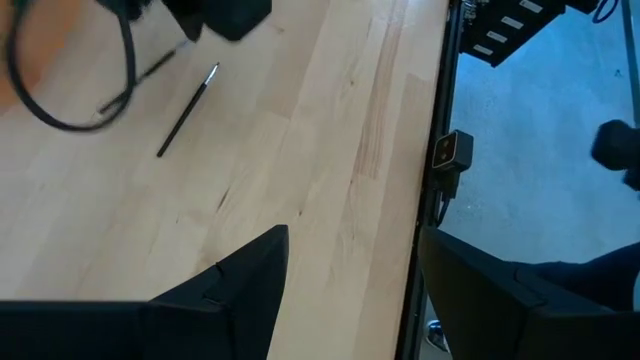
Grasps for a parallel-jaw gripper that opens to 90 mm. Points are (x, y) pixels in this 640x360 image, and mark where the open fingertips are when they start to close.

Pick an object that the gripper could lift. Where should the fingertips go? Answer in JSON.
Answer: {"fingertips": [[101, 43], [154, 44]]}

